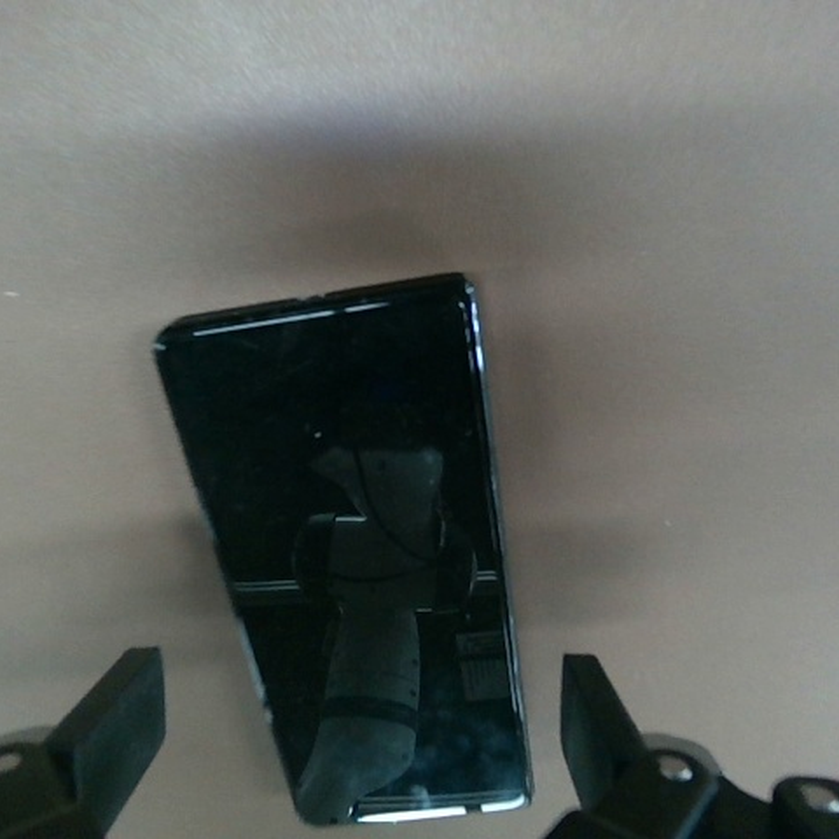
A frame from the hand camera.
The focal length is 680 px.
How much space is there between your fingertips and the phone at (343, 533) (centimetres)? 3.3 cm
